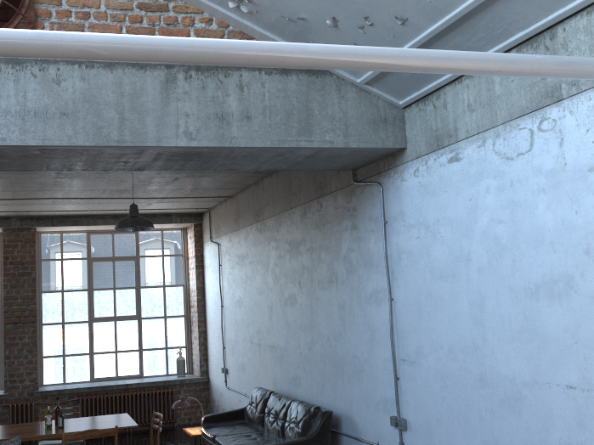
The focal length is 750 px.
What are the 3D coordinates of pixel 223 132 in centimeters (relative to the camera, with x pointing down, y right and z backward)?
(-72, -59, -598)

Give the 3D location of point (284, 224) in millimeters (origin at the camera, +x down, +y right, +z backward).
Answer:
(26, -167, -9687)

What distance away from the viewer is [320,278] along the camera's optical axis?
8.52m

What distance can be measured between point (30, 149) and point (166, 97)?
1120 millimetres

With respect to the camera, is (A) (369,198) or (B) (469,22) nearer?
(B) (469,22)

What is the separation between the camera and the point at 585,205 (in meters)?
4.48

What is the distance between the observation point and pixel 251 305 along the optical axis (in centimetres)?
1123

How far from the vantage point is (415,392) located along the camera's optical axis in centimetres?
649

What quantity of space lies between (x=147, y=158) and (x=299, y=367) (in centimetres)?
400

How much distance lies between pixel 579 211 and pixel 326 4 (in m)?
2.27

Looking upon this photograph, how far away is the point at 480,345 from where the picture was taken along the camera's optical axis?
5552mm

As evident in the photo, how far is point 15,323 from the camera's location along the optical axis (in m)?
13.1

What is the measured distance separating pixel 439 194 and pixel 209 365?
29.1 feet

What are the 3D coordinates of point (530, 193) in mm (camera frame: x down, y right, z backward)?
(-192, 1512, -4955)

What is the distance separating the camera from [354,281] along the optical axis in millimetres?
7635

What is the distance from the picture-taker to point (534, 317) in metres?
4.96

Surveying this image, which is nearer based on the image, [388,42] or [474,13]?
[474,13]

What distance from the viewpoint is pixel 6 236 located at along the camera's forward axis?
13.2 meters

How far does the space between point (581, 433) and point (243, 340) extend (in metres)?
7.56

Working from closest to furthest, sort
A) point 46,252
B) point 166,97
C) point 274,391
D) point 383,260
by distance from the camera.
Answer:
point 166,97 → point 383,260 → point 274,391 → point 46,252

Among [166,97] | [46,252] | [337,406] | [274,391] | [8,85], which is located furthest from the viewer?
[46,252]

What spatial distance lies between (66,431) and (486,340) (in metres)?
4.88

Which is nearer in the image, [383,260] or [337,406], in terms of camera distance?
[383,260]
